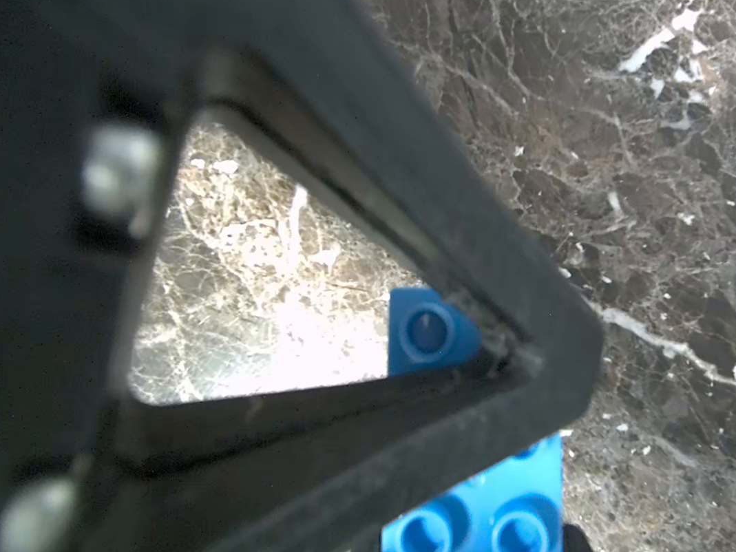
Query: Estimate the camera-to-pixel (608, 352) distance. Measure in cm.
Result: approx. 16.5 cm
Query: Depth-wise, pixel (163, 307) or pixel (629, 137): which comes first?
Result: pixel (629, 137)
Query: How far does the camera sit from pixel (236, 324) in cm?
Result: approx. 19.9 cm
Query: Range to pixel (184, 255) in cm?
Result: approx. 20.7 cm
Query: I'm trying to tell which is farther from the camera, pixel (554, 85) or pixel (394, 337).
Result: pixel (554, 85)
